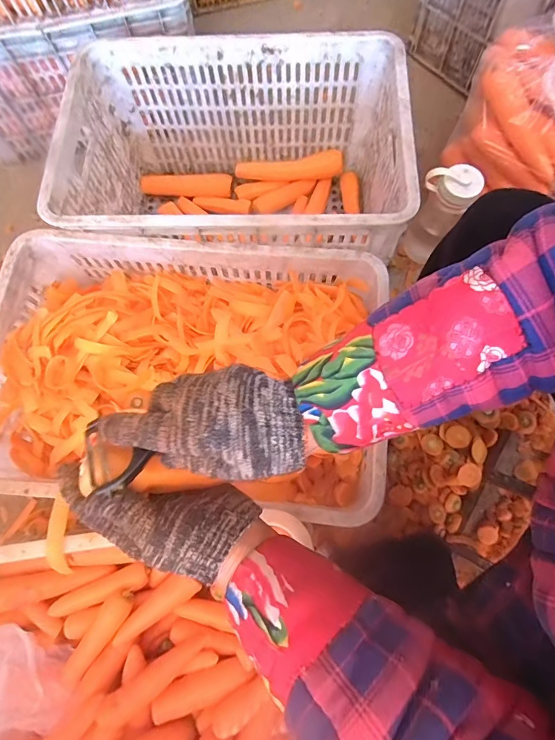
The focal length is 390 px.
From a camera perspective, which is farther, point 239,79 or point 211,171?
point 211,171

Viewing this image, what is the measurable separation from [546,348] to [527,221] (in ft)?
0.25

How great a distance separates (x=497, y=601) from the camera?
0.29 metres

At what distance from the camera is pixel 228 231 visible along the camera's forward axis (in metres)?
0.54

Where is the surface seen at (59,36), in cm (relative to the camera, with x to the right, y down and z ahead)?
(-38.3, -58.5, 68.7)

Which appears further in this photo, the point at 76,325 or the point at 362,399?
the point at 76,325

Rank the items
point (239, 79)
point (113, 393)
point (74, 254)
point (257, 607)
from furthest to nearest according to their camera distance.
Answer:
point (239, 79)
point (74, 254)
point (113, 393)
point (257, 607)

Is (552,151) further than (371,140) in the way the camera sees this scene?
No

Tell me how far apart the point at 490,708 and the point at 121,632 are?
1.779ft

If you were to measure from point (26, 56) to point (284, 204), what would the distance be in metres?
0.53

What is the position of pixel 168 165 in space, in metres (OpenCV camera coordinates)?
(-0.236, -0.444, 0.850)

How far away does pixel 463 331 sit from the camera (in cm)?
23.5

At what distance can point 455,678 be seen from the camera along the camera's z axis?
0.23 metres

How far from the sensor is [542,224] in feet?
0.74

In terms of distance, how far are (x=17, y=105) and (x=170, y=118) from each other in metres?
0.33

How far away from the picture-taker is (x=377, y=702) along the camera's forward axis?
213 mm

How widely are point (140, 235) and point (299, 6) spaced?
0.91 meters

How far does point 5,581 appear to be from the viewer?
55.6cm

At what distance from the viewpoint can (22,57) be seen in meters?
0.71

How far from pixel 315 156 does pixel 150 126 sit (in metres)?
0.33

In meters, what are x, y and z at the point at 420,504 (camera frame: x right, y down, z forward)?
(0.248, 0.235, 0.681)

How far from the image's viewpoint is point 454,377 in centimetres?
24.2

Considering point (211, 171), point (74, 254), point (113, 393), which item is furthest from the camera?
point (211, 171)
